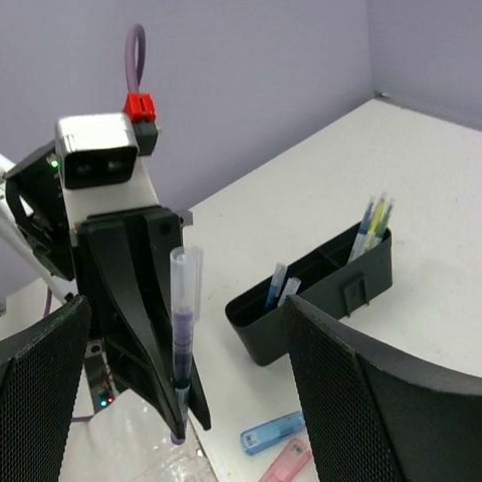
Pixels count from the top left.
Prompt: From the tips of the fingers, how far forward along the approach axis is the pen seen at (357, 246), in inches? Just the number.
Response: 10.3

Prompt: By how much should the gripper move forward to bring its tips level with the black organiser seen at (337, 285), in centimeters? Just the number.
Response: 20.6

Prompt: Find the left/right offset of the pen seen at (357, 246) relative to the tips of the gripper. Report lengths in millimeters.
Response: 229 right

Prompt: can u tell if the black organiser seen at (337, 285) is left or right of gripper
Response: right

